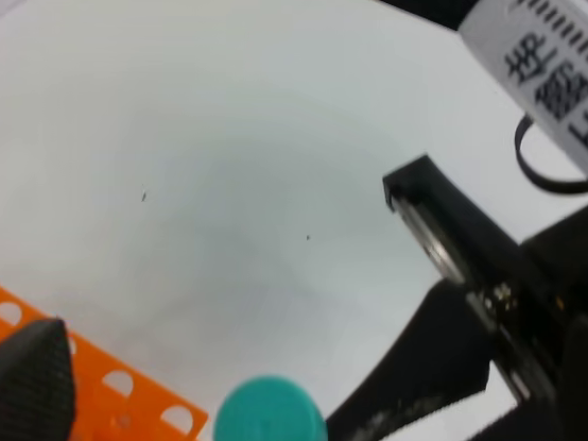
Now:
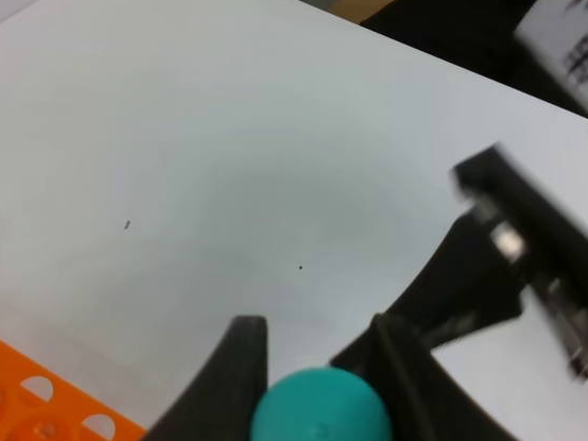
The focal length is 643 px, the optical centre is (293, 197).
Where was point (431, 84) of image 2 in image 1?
[437, 58]
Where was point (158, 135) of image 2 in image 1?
[173, 111]
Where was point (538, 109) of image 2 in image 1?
hidden
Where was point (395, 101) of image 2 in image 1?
[401, 75]
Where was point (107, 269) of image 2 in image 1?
[126, 238]
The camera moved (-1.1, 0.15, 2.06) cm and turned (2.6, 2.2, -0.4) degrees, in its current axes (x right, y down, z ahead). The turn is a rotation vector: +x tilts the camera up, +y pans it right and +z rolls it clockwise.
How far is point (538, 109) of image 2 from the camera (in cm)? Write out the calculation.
Same point in image 1: hidden, so can't triangulate
Depth by eye ≈ 48.7 cm
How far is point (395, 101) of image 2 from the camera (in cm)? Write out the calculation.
Same point in image 1: (401, 75)
Lens distortion: small
Without the rotation = (401, 75) rotated by (-2.6, -2.2, 0.4) degrees = (376, 106)
Shift in x = 376 − 395 = -19 px
Pixels from centre = 376 − 293 = 83 px
Depth = (focal length × move right − pixels from centre × move ahead) / shift = (643 × (-1.1) − 83 × 2.06) / (-19) = (-707.3 − 170.98) / (-19) = -878.28 / (-19) = 46.2 cm
